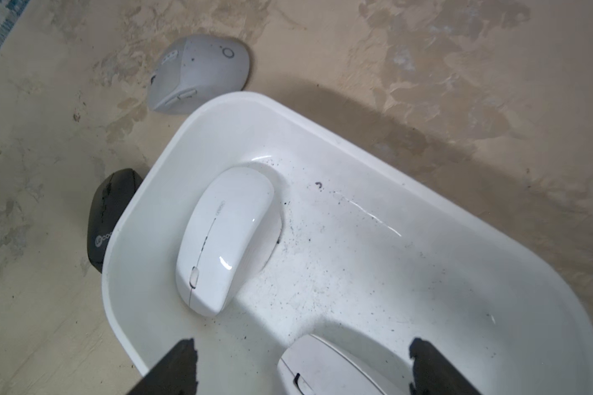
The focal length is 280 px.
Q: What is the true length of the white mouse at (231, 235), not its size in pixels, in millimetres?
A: Lengthwise, the white mouse at (231, 235) comes in at around 109 mm.
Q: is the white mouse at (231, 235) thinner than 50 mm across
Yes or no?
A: no
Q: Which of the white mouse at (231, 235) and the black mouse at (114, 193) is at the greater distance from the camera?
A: Between the black mouse at (114, 193) and the white mouse at (231, 235), the one that lies farther from the camera is the black mouse.
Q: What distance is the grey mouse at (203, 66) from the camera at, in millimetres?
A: The distance from the camera to the grey mouse at (203, 66) is 247 mm.
